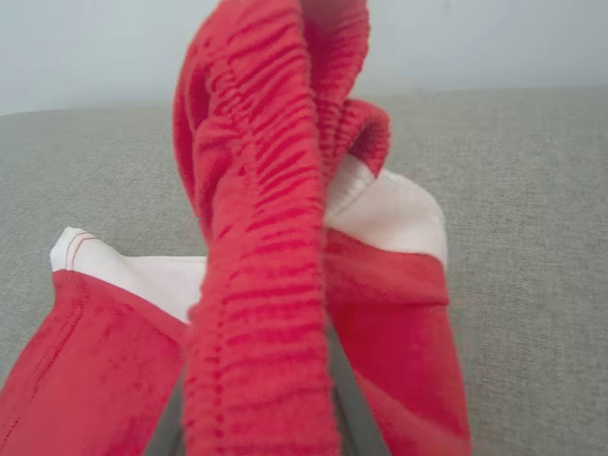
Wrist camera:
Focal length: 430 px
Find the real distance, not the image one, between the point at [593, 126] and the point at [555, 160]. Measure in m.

0.039 m

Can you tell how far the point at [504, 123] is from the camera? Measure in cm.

27.4 cm

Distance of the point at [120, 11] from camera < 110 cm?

Yes

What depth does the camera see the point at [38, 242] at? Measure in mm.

312 mm

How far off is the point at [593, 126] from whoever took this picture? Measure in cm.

25.4 cm

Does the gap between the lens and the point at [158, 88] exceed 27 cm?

Yes

